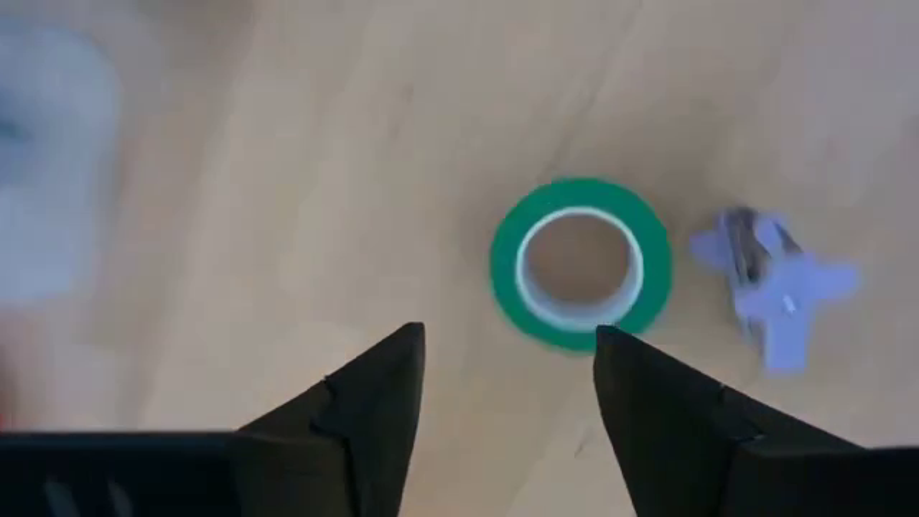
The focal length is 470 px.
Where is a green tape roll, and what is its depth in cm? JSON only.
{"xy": [560, 322], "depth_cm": 16.0}
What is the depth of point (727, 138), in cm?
15.9
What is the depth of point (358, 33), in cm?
17.8
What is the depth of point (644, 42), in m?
0.158
